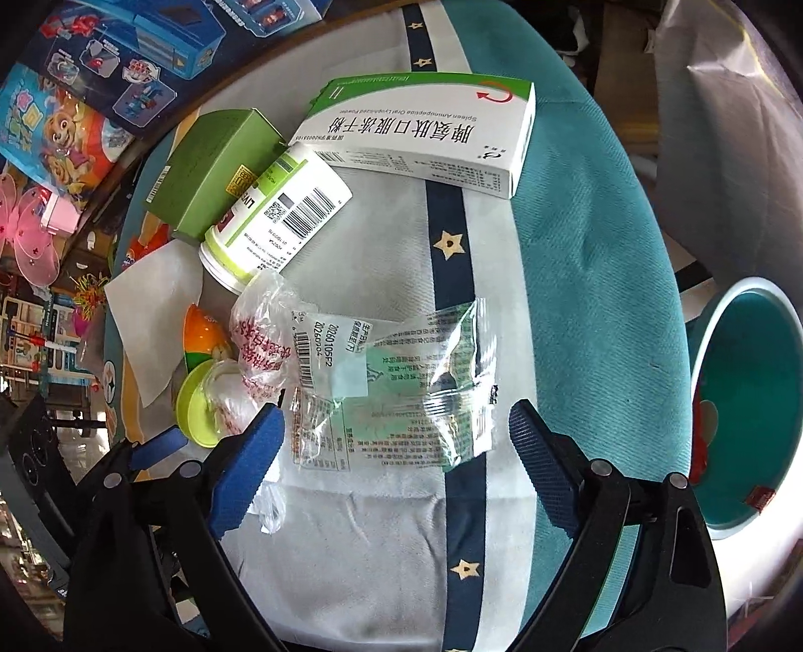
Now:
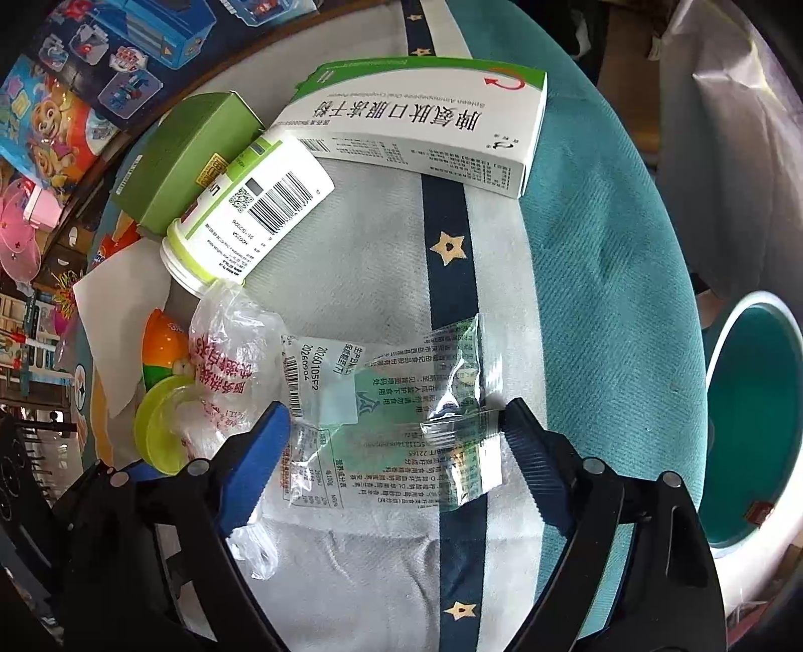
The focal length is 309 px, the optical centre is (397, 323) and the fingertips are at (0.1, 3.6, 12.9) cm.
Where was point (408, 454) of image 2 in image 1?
[410, 422]
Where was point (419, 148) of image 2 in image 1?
[421, 159]
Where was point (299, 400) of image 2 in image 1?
[310, 373]
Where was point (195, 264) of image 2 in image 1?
[234, 266]
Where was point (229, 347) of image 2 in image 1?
[272, 331]
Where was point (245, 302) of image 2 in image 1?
[287, 292]
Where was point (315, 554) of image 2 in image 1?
[336, 516]
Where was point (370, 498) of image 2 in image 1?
[375, 461]
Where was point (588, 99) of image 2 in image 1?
[576, 102]
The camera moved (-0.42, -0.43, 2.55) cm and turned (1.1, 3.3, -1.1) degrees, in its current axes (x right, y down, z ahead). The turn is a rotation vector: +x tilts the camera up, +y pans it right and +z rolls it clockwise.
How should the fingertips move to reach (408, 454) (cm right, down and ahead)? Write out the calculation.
Same point in image 1: (410, 422)
Lens distortion: too large to triangulate
Estimated depth ~ 10.7 cm
Right of the camera ~ 0.4 cm
Down from the camera ~ 4.8 cm
From the fingertips = (right, down, depth) - fingertips = (0.4, 4.8, 10.7) - (0.1, 3.6, 12.9) = (0.3, 1.2, -2.2) cm
Would closing now pinch that exact spot? yes
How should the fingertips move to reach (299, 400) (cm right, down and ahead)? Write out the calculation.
Same point in image 1: (310, 373)
Lens distortion: too large to triangulate
Estimated depth ~ 11.6 cm
Right of the camera ~ -3.9 cm
Down from the camera ~ 3.1 cm
From the fingertips = (right, down, depth) - fingertips = (-3.9, 3.1, 11.6) - (0.1, 3.6, 12.9) = (-4.0, -0.5, -1.3) cm
Would closing now pinch that exact spot? maybe
